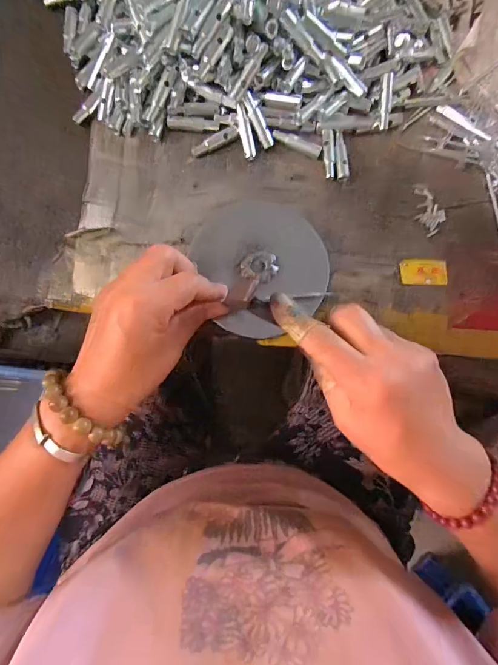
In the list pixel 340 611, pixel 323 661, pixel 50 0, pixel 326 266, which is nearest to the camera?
pixel 323 661

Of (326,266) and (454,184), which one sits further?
(454,184)

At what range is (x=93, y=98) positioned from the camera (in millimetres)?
336

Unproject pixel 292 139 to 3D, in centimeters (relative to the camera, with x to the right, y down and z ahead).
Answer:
(4.4, -19.2, 34.3)

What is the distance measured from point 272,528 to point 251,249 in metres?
0.24

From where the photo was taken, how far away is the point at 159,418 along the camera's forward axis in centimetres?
42.2

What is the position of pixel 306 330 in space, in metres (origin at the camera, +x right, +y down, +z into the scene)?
(0.039, -0.001, 0.232)

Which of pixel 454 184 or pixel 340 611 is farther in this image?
pixel 454 184

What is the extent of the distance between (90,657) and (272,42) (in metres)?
0.47

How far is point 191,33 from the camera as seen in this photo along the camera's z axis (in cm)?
29.8

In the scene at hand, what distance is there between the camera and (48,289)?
305mm

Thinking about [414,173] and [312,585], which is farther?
[414,173]

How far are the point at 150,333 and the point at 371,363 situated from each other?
149 millimetres

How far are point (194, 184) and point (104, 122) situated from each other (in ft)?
0.36

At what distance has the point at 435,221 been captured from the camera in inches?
13.46

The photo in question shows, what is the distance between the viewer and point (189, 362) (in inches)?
17.44

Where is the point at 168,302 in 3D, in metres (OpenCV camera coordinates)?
(-0.056, -0.021, 0.241)

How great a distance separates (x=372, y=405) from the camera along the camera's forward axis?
0.22 metres

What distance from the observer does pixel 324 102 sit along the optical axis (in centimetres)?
34.2

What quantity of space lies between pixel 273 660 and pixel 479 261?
0.37m

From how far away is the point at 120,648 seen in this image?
0.20 meters

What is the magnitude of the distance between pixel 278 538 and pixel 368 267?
250 millimetres

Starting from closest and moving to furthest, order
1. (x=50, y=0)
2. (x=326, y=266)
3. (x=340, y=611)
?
1. (x=340, y=611)
2. (x=326, y=266)
3. (x=50, y=0)
